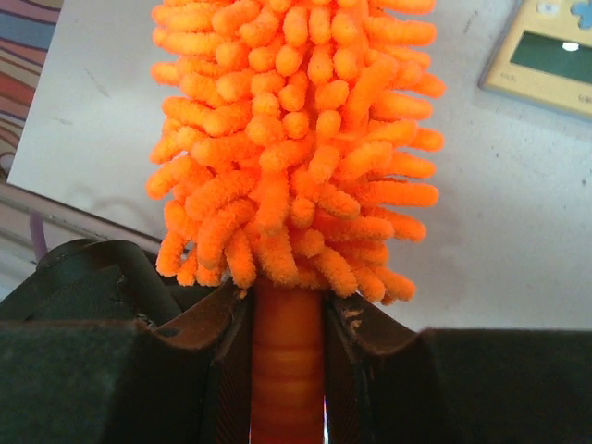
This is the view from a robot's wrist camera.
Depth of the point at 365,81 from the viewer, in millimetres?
It's roughly 102 mm from the lens.

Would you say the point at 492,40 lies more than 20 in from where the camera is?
nope

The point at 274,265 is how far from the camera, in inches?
4.0 in from the camera.

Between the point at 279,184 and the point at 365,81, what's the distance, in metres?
Straight line: 0.037 m.

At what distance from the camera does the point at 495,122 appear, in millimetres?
Its depth is about 243 mm.

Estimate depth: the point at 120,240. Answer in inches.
Roughly 7.1 in.

